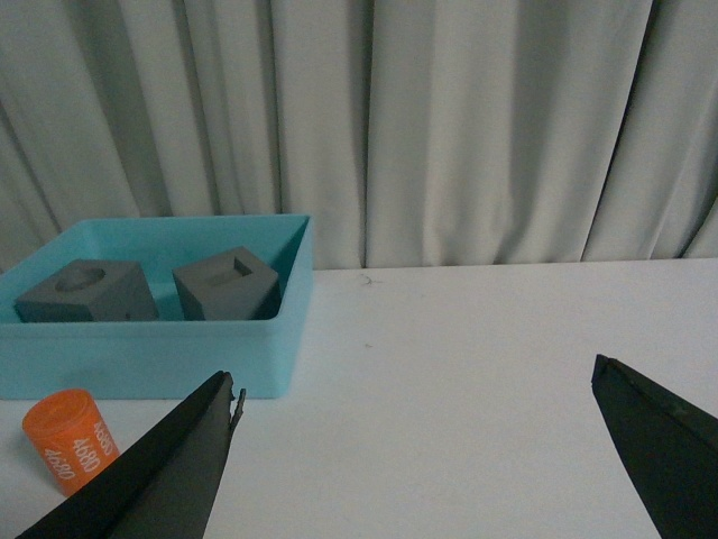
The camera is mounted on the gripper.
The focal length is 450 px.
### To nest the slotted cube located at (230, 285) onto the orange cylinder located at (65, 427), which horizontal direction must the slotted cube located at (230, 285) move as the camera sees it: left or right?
Left.

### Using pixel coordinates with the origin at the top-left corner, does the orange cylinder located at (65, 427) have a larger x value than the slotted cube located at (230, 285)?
No.

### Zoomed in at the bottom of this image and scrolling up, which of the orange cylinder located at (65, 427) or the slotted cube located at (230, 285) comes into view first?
The orange cylinder.

